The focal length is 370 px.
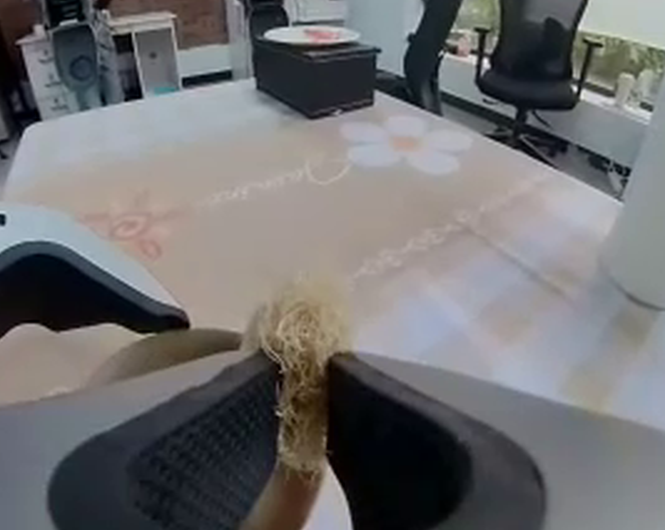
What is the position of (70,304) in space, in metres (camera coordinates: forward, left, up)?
(0.170, 0.131, -0.026)

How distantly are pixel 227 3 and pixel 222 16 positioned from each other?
13.3 centimetres

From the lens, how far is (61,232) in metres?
0.151

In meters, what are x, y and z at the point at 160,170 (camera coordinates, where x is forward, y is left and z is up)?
(0.400, 0.200, 0.104)

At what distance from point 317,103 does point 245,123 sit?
0.360 ft

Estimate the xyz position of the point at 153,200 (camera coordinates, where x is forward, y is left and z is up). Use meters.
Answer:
(0.354, 0.183, 0.060)

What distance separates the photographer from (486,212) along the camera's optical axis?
13.79 inches

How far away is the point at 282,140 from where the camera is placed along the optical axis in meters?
0.461

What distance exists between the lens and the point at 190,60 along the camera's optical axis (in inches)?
113.80

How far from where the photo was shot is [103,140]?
0.458m

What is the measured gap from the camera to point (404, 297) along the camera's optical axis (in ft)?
0.897

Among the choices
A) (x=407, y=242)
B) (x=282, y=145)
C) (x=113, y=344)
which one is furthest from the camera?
(x=282, y=145)

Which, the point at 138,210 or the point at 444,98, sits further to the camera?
the point at 444,98

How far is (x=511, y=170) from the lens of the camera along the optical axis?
412 mm

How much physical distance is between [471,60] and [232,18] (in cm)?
211.6

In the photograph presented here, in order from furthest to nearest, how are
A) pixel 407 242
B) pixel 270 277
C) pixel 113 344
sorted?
pixel 407 242, pixel 270 277, pixel 113 344

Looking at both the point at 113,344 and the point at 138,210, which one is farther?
the point at 138,210

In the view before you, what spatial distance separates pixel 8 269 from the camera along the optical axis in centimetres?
13.2

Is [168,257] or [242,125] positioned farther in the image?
[242,125]

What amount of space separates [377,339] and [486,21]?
3.056 meters

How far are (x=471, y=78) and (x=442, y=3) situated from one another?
150.2cm

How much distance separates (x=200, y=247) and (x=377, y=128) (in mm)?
310

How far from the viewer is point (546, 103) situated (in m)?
1.573
